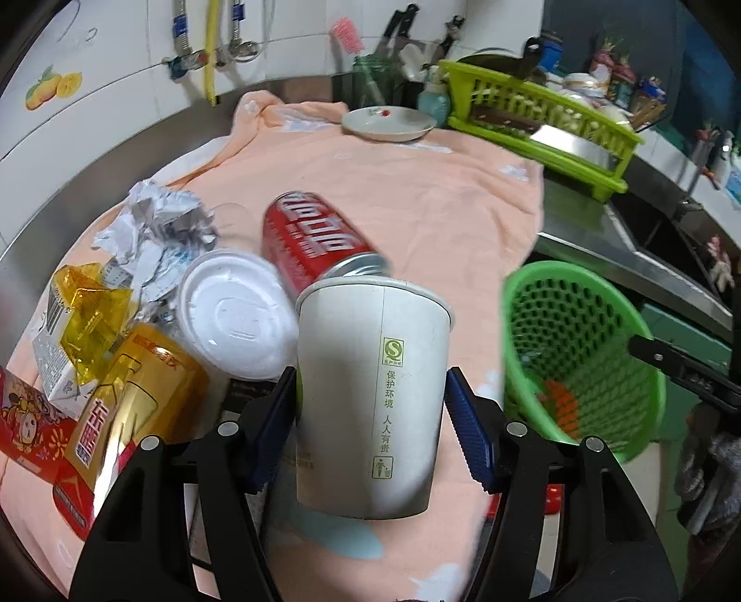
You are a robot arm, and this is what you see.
Query: Which of the peach towel and the white lid is at the front, depth-wise?
Result: the white lid
Query: How far from the camera would you say the red cola can is?
Result: 7 inches
Query: What's the camera depth reading for the plate?
Result: 20 inches
Query: Does a 0.9 inches opening suffice to grasp the white paper cup across its width? (yes/no)
Result: no
